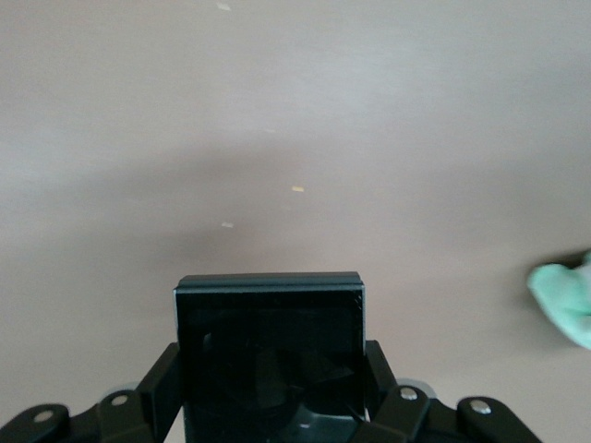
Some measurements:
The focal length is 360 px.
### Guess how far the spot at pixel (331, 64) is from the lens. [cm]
roughly 32.8 cm

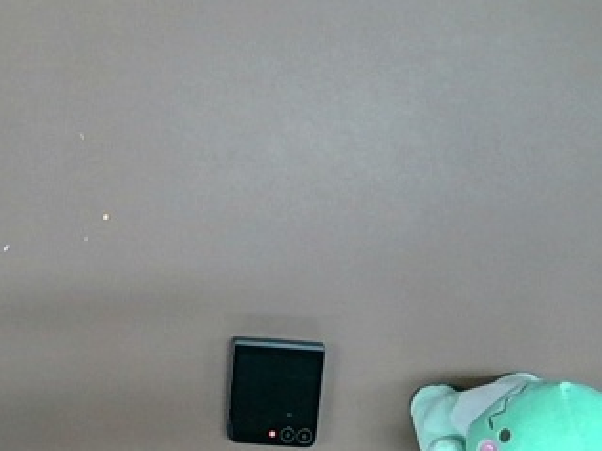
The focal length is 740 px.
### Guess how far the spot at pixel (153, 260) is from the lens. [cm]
roughly 56.5 cm

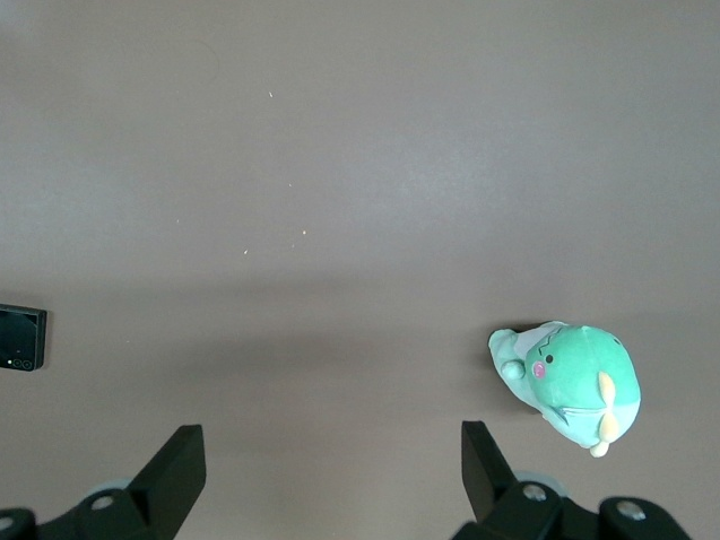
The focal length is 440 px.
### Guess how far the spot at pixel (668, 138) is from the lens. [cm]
roughly 53.8 cm

